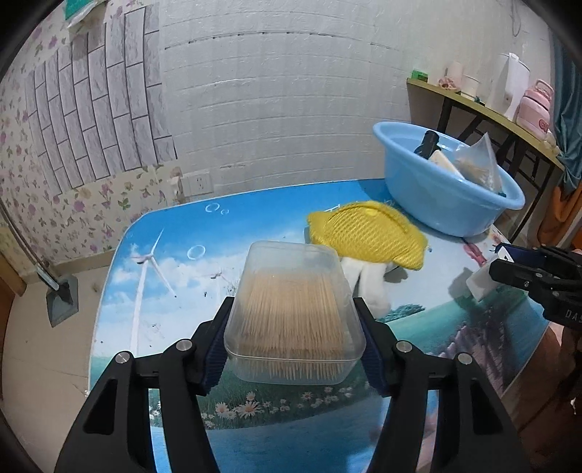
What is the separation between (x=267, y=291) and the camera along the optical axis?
0.11 meters

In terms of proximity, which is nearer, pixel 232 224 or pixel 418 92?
pixel 232 224

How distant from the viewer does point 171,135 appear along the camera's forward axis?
0.60 metres

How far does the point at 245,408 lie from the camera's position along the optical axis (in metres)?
0.12

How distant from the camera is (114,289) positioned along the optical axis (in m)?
0.19

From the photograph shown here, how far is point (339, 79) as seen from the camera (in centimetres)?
61.0

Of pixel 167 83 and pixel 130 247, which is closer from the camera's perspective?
pixel 130 247

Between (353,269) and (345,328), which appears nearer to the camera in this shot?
(345,328)

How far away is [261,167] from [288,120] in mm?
205

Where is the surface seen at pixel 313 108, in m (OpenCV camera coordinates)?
(0.073, -0.471, 0.673)

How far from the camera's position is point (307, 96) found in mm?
640

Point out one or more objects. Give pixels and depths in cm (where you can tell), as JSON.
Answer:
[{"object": "printed table", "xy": [175, 275], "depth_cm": 20.4}, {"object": "clear toothpick box", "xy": [294, 313]}, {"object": "blue basin", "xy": [447, 204], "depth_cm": 20.8}]

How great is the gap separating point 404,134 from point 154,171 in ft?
2.57

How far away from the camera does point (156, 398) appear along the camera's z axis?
0.12 metres

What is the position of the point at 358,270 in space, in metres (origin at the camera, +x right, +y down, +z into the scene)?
(0.051, 0.021, 0.165)

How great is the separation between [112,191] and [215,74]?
581 mm

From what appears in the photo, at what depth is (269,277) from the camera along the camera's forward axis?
0.393ft

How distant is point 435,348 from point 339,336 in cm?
12.8
